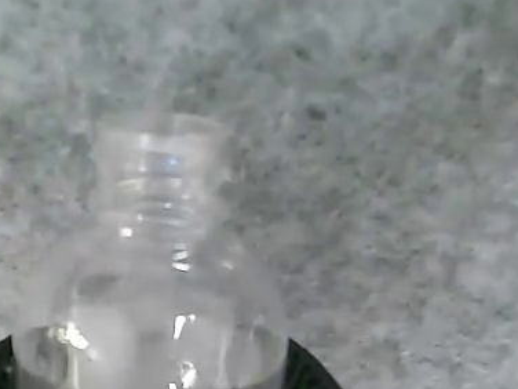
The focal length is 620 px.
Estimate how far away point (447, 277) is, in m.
0.117
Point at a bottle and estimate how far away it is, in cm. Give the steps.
Pixel: (152, 342)
Edges: (14, 342), (285, 342)
Span in pixels = 285 − 14 = 271 px
True span ≈ 5.2 cm
Depth = focal length × true span / span in pixels = 620 × 5.2 / 271 = 11.9 cm
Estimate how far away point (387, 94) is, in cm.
10.2
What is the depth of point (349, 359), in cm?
12.8
